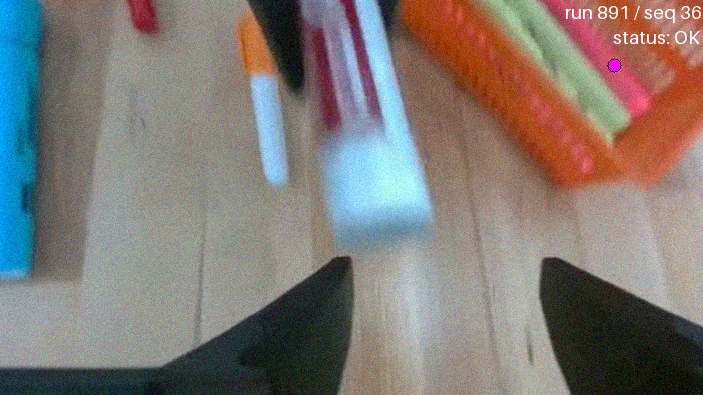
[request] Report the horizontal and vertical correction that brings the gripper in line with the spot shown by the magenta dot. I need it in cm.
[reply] right by 10.0 centimetres, then up by 3.5 centimetres
